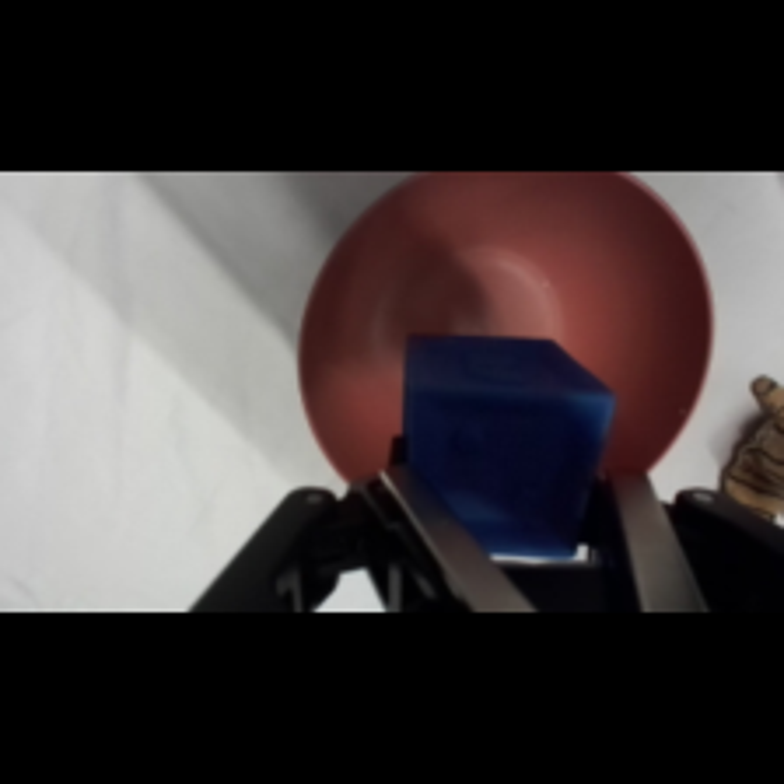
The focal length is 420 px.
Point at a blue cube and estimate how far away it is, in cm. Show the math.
Position in the image: (509, 435)
Edges: (406, 442), (599, 452)
Span in the image = sqrt((599 - 406)**2 + (452 - 442)**2) = 193 px
Physical span ~ 5.2 cm
Depth = focal length * physical span / span in the image = 420 * 5.2 / 193 = 11.3 cm
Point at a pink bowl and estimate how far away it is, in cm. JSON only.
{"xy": [596, 264], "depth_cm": 20.3}
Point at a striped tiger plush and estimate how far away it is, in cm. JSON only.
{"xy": [754, 477], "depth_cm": 25.5}
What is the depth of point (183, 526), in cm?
28.9
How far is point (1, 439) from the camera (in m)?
0.264
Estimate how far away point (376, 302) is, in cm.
22.6
